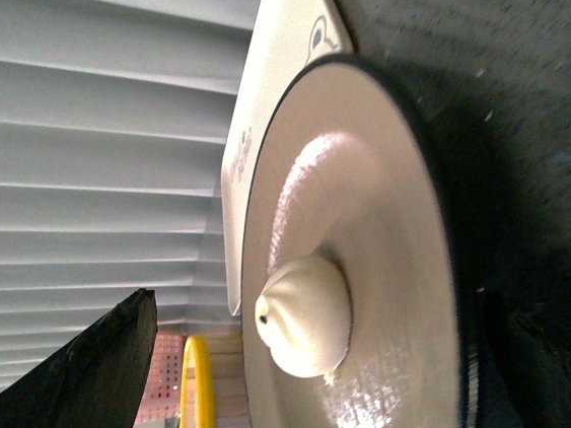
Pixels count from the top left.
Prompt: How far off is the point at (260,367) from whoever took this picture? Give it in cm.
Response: 26.8 centimeters

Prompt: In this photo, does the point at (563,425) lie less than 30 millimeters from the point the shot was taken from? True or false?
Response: false

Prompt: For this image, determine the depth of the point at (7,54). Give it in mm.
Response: 512 millimeters

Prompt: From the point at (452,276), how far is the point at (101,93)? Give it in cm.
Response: 65.0 centimeters

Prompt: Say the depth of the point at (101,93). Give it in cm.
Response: 61.9 centimeters

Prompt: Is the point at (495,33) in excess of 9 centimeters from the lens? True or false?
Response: true

